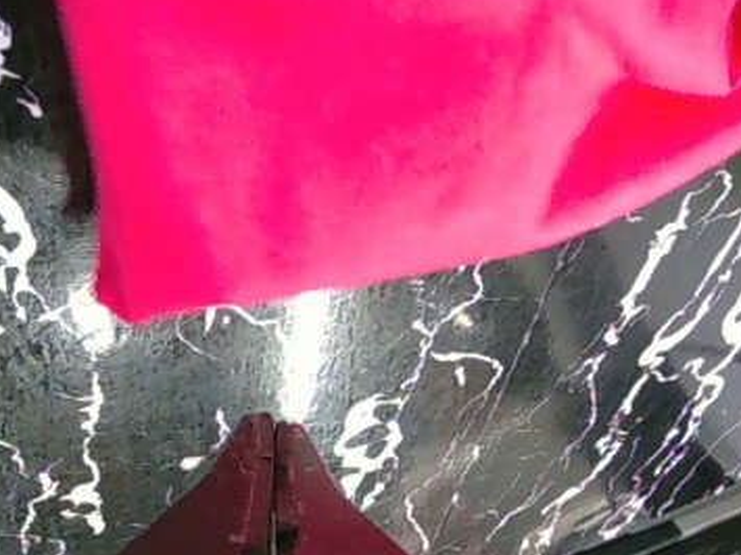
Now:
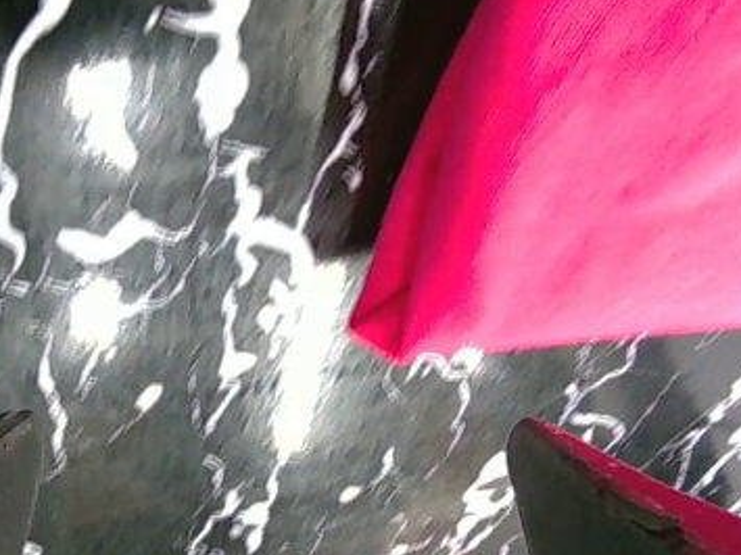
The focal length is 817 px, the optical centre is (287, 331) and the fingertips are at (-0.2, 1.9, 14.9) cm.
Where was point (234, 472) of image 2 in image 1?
[36, 452]
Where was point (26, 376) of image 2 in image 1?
out of view
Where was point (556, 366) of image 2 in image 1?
[387, 302]
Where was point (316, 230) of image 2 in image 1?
[11, 171]
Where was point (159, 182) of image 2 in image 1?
out of view
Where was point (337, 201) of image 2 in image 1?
[22, 134]
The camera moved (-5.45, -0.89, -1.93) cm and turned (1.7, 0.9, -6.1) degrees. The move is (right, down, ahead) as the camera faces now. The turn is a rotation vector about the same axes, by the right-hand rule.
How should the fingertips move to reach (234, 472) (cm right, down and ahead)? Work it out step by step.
Same point in image 1: (36, 452)
Lens distortion: small
Corrected for the turn = (36, 452) rotated by (-1.7, -0.9, 6.1) degrees = (8, 449)
Disparity in x = 8 - 234 = -226 px
Pixels from centre = 8 - 287 = -279 px
Depth = (focal length * move right - pixels from centre * move ahead) / disparity = (817 * (-5.45) - (-279) * (-1.93)) / (-226) = (-4452.65 - 538.47) / (-226) = -4991.12 / (-226) = 22.1 cm
Right of the camera = (x - centre x) * depth / focal length = (234 - 287) * 22.1 / 817 = -1.4 cm
Down from the camera = (y - centre y) * depth / focal length = (472 - 331) * 22.1 / 817 = 3.8 cm
Offset = (right, down, depth) - fingertips = (-1.4, 3.8, 22.1) - (-0.2, 1.9, 14.9) = (-1.2, 1.9, 7.2) cm
Would closing now pinch that exact spot? no
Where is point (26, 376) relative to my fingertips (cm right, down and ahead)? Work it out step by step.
Same point in image 1: out of view, so can't triangulate
Depth by eye ≈ 16.6 cm
Right of the camera = (x - centre x) * depth / focal length = (26 - 287) * 16.6 / 817 = -5.3 cm
Down from the camera = (y - centre y) * depth / focal length = (376 - 331) * 16.6 / 817 = 0.9 cm
Offset = (right, down, depth) - fingertips = (-5.3, 0.9, 16.6) - (-0.2, 1.9, 14.9) = (-5.1, -1.0, 1.7) cm
Would closing now pinch that exact spot? no
